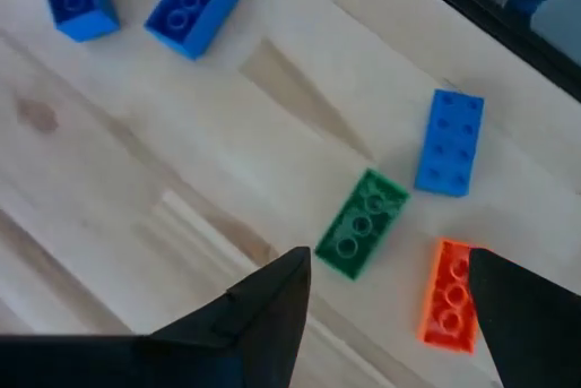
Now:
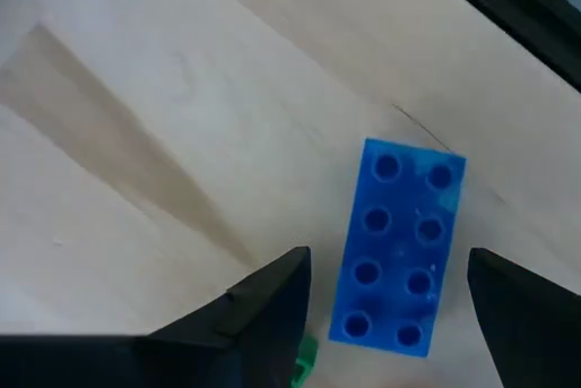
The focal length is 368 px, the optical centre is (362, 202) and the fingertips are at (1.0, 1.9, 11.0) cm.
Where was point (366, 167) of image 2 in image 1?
[436, 102]
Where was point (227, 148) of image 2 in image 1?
[360, 99]
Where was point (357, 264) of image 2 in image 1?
[434, 145]
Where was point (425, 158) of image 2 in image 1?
[464, 99]
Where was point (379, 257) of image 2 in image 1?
[444, 142]
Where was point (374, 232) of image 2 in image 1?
[442, 130]
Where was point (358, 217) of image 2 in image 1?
[433, 122]
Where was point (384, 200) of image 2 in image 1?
[446, 115]
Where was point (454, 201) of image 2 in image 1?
[479, 117]
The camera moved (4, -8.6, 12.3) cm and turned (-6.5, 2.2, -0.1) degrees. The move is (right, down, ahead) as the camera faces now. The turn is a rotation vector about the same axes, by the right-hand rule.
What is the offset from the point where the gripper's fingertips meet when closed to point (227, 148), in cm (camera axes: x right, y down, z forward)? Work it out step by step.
Match in image 1: (360, 99)
Lens distortion: small
With the camera's turn undone = (360, 99) rotated by (6.5, -2.2, 0.1) degrees = (346, 52)
Parallax in x = 346 - 227 = 119 px
Pixels from centre = 346 - 362 = -16 px
Depth = (focal length · move right - pixels from centre · move ahead) / parallax = (368 · 4 - (-16) · 12.3) / 119 = (1472 - (-196.8)) / 119 = 1668.8 / 119 = 14.0 cm
Right of the camera = (x - centre x) · depth / focal length = (227 - 362) · 14.0 / 368 = -5.1 cm
Down from the camera = (y - centre y) · depth / focal length = (148 - 202) · 14.0 / 368 = -2.1 cm
From the fingertips = (right, down, depth) - fingertips = (-5.1, -2.1, 14.0) - (1.0, 1.9, 11.0) = (-6.1, -4.0, 3.0) cm
Would closing now pinch that exact spot? no
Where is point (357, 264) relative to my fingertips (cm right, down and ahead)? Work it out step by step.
Match in image 1: (434, 145)
Lens distortion: small
With the camera's turn undone = (434, 145) rotated by (6.5, -2.2, 0.1) degrees = (421, 102)
Parallax in y = 102 - 264 = -162 px
Pixels from centre = 102 - 202 = -100 px
Depth = (focal length · move down - pixels from centre · move ahead) / parallax = (368 · (-8.6) - (-100) · 12.3) / (-162) = (-3164.8 - (-1230)) / (-162) = -1934.8 / (-162) = 11.9 cm
Right of the camera = (x - centre x) · depth / focal length = (357 - 362) · 11.9 / 368 = -0.2 cm
Down from the camera = (y - centre y) · depth / focal length = (264 - 202) · 11.9 / 368 = 2.0 cm
From the fingertips = (right, down, depth) - fingertips = (-0.2, 2.0, 11.9) - (1.0, 1.9, 11.0) = (-1.2, 0.1, 0.9) cm
Would closing now pinch that exact spot? maybe
